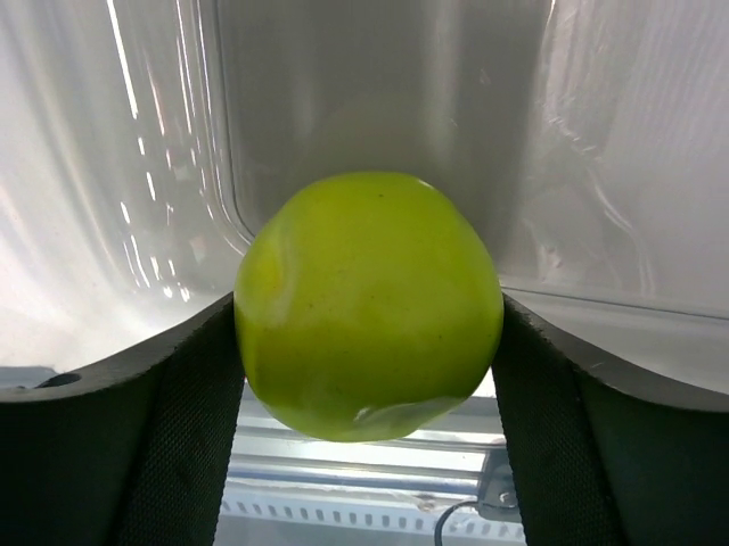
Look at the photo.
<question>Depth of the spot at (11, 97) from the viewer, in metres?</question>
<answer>0.138</answer>
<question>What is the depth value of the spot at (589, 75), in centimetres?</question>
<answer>11.9</answer>
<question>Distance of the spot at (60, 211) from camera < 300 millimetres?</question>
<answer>Yes.</answer>
